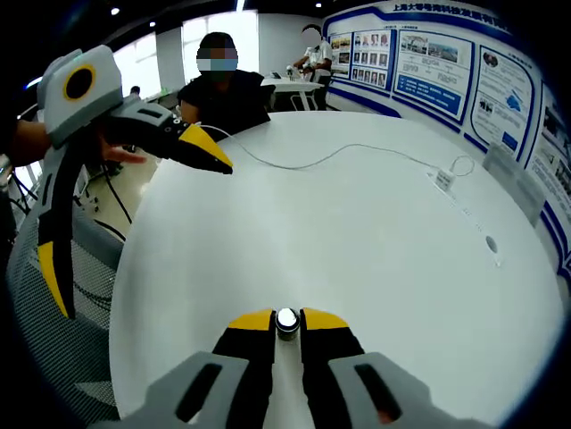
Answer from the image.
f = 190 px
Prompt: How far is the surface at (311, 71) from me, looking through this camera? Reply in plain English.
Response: 186.9 centimeters or so.

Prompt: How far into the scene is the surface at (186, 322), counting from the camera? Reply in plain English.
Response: Estimated at 14.0 centimeters.

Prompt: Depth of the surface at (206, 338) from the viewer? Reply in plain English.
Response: It's 13.2 centimeters away.

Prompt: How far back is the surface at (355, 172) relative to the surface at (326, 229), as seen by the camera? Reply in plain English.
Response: Around 9.0 centimeters deeper.

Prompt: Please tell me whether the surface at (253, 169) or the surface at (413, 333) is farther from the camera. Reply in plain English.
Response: It would be the surface at (253, 169).

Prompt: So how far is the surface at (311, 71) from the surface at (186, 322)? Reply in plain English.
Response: It comes to 269.6 centimeters.

